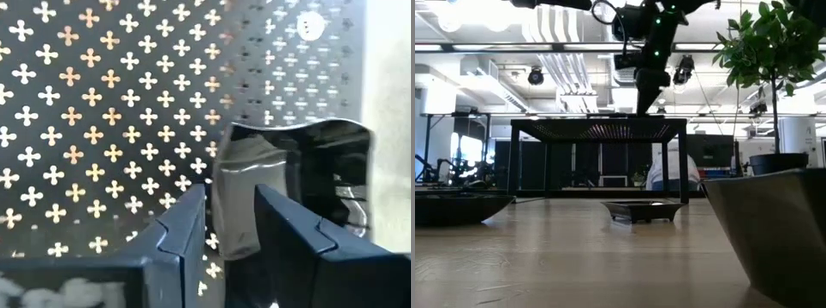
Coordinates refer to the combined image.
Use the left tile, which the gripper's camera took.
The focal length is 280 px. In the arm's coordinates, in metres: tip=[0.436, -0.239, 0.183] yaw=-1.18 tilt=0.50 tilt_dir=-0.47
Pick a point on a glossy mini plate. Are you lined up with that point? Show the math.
Glossy mini plate: pixel (296, 183)
Where the gripper would land: (203, 185)
Error right in the image: about 0.053 m
Error up in the image: about -0.001 m
Image right, in the arm's axes = (cos(yaw), sin(yaw)) = (cos(-1.18), sin(-1.18)) = (0.381, -0.925)
Image up, in the arm's axes = (-sin(yaw), cos(yaw)) = (0.925, 0.381)
Move = error right * image right + error up * image up = 0.053 * (0.381, -0.925) + (-0.001) * (0.925, 0.381) = (0.019, -0.049) m
Goal = tip + move = (0.436, -0.239) + (0.019, -0.049) = (0.455, -0.288) m
Distance to move = sqrt(0.019^2 + (-0.049)^2) = 0.053 m
Lined up (within 0.02 m)? 0.053 >= 0.02, so no
